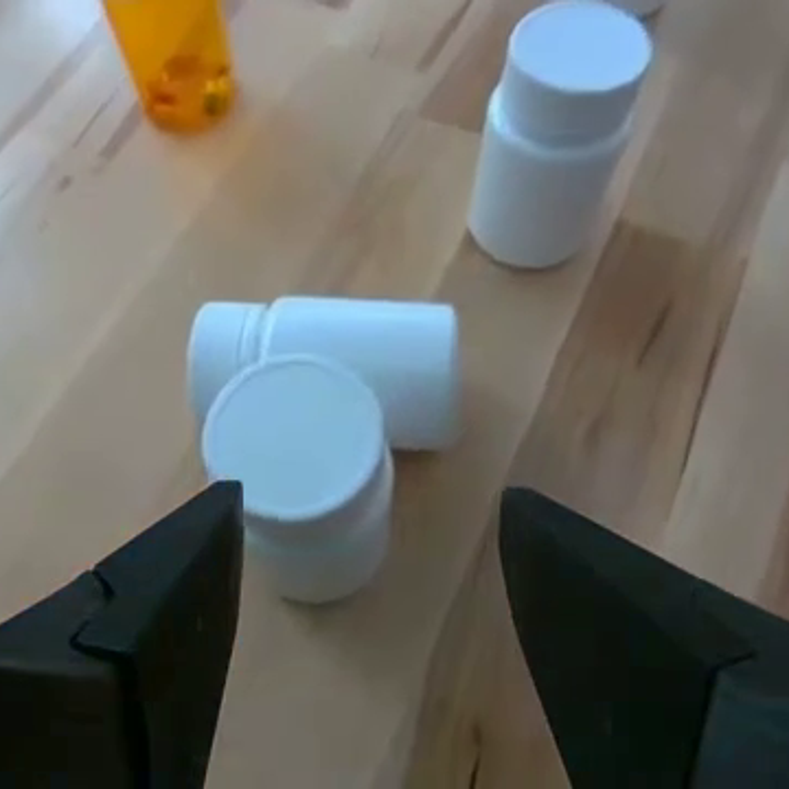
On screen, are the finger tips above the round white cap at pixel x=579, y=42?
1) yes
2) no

2

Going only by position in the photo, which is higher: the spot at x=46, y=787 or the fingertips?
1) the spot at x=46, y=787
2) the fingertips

2

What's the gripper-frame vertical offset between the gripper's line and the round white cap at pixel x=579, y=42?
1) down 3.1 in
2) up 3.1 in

2

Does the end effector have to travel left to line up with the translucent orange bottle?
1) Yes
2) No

1

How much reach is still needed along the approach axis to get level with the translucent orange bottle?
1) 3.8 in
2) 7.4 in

2

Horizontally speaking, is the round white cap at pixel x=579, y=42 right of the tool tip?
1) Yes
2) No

1

